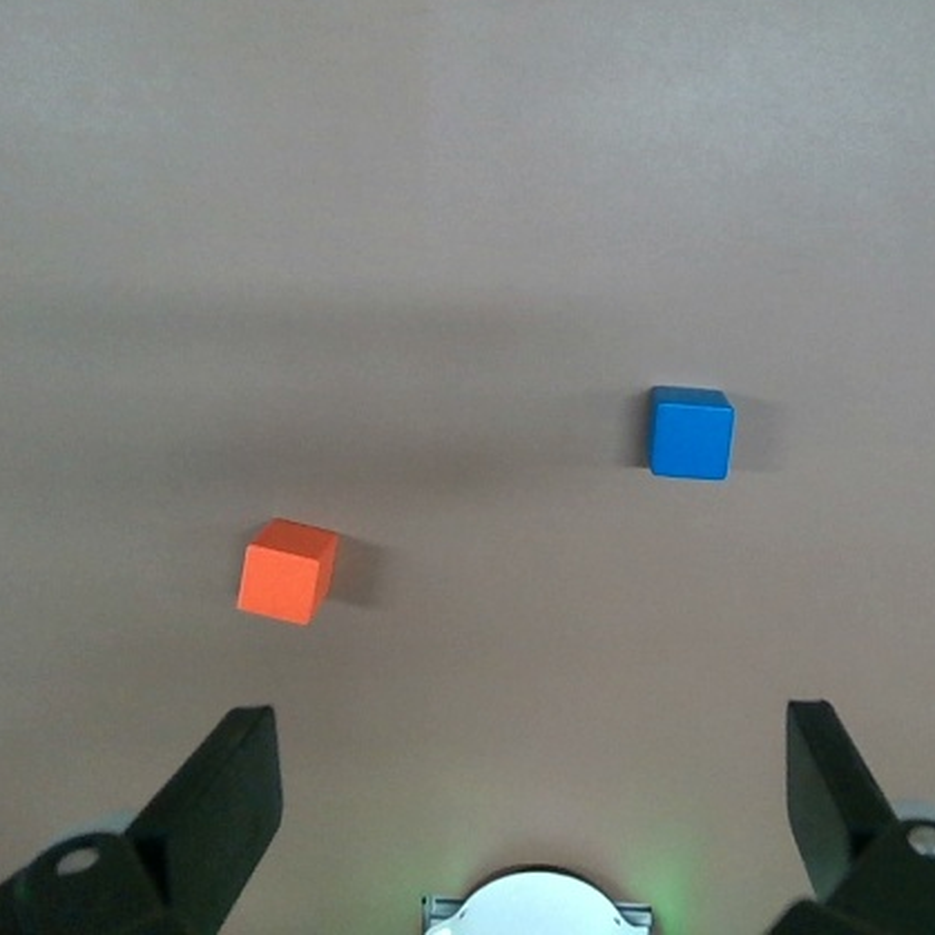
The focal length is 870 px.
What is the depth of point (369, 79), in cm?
54.4
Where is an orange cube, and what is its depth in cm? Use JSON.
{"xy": [284, 567], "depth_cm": 57.4}
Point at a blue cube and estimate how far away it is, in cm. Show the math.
Location: (692, 431)
Endpoints: (688, 479), (694, 390)
Span in pixels = sqrt((694 - 688)**2 + (479 - 390)**2) = 89 px
Actual span ~ 5.8 cm
Depth = focal length * actual span / span in pixels = 870 * 5.8 / 89 = 56.7 cm
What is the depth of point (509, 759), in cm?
66.4
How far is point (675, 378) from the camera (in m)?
0.591
